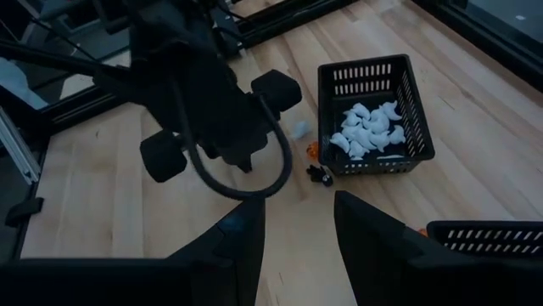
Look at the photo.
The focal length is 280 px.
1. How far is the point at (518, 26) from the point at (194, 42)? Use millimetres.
My estimate is 2082 mm.
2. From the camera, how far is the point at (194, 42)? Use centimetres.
The depth is 17.0 cm.
